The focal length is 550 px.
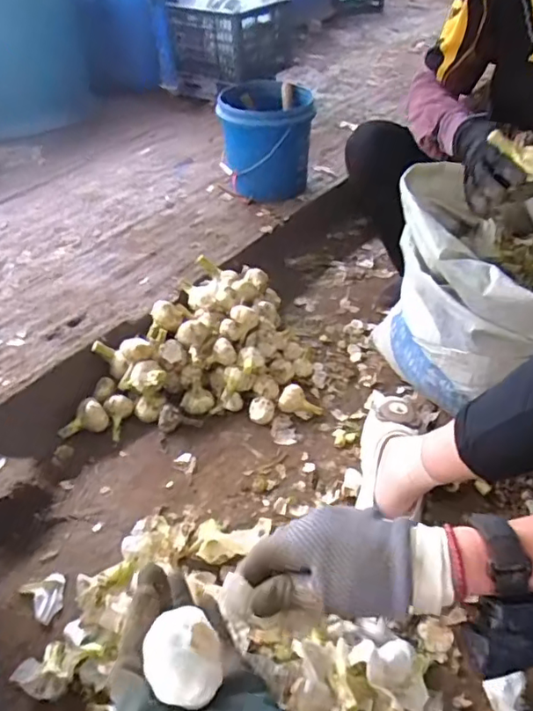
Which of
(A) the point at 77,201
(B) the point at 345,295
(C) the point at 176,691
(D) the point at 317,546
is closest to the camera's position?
(C) the point at 176,691

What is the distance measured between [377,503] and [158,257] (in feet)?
2.598

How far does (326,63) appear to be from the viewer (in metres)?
2.307

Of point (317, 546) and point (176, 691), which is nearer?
point (176, 691)

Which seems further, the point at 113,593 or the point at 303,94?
the point at 303,94

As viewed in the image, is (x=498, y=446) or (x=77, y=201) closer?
(x=498, y=446)

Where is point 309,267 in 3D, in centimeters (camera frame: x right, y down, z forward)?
(11.3, -23.0, 145.7)

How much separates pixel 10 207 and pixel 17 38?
591 millimetres

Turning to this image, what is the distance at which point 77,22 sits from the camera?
1.732 metres

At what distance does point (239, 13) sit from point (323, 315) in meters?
1.089

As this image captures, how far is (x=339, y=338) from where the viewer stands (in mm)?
1222

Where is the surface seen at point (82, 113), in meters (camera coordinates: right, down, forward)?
(-0.633, -0.830, 1.926)

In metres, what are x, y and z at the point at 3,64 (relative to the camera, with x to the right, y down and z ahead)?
(-0.810, -0.894, 1.729)

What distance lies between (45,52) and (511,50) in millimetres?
1449

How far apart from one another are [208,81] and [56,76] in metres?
0.499

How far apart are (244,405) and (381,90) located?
155.4cm

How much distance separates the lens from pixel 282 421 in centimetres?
102.7

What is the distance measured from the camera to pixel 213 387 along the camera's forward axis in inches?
43.64

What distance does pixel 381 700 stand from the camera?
0.628 metres

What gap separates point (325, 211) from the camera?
154.2 centimetres

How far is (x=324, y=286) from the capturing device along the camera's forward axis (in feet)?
4.546

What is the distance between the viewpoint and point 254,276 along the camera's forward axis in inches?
49.03

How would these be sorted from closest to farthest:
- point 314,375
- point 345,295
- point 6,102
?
point 314,375, point 345,295, point 6,102
